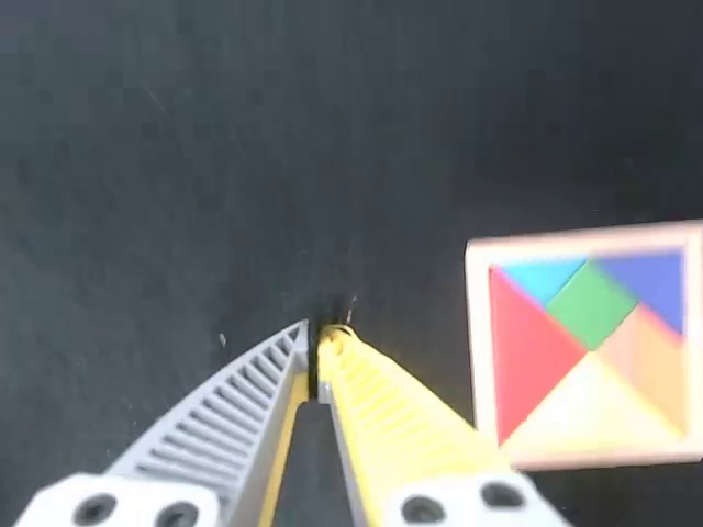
Can you tell how far the tray seen at (478, 331) is from the camera?
(A) 0.269 m (B) 0.156 m
A
how far away is point (157, 414) from the camera in this shot
(A) 1.236 m (B) 2.580 m (C) 0.284 m (D) 0.593 m
C
camera to point (522, 97) distance pls
(A) 0.264 m (B) 0.380 m
A
Checking: how far is point (36, 474) from my camera right now?
(A) 0.137 m (B) 0.613 m (C) 0.289 m
C
